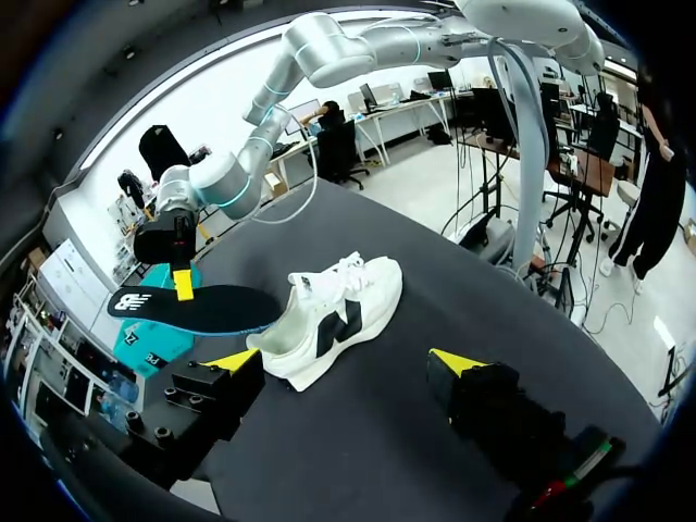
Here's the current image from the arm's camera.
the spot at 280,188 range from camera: 2562 millimeters
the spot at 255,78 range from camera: 2151 millimeters
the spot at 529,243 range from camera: 656 millimeters
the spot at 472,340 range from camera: 297 millimeters
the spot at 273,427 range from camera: 297 millimeters
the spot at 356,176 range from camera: 3007 millimeters
